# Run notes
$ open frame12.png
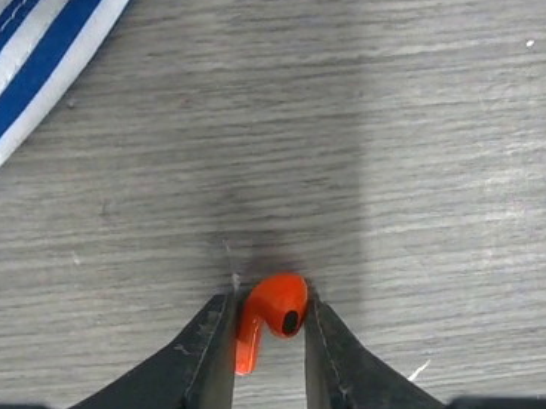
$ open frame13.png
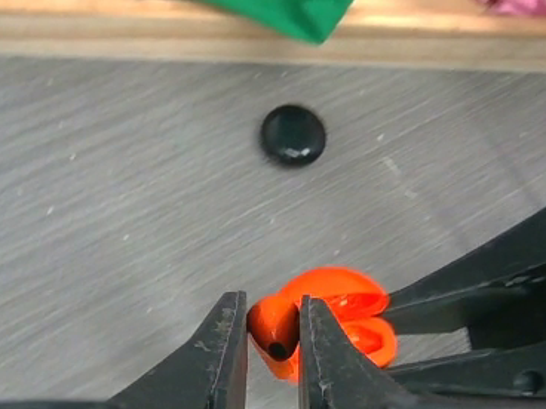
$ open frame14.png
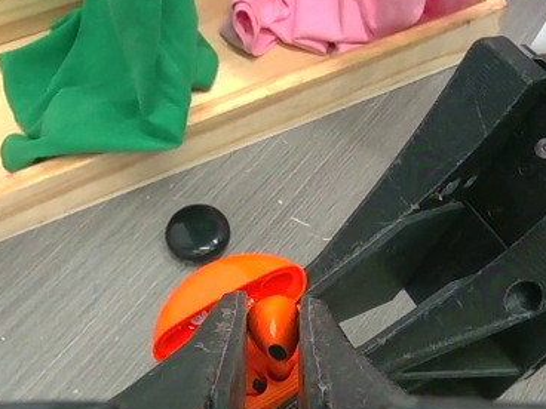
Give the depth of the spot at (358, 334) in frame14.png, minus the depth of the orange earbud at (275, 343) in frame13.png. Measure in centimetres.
26.0cm
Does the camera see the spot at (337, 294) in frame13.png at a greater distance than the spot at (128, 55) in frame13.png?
No
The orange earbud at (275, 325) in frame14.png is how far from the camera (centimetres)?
13.5cm
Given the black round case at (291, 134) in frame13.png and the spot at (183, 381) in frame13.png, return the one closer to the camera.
The spot at (183, 381) in frame13.png
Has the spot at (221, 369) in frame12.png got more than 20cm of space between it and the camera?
No
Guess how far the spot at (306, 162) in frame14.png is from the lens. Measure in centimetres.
49.2cm
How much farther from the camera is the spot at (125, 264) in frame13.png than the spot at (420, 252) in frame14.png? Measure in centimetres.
19.5cm
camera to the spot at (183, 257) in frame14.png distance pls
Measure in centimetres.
42.8cm
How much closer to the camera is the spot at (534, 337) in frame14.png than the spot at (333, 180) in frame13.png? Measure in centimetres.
26.7cm
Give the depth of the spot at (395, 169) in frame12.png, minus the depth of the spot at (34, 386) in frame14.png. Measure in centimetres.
-25.3cm
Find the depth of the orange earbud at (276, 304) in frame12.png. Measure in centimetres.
13.8cm
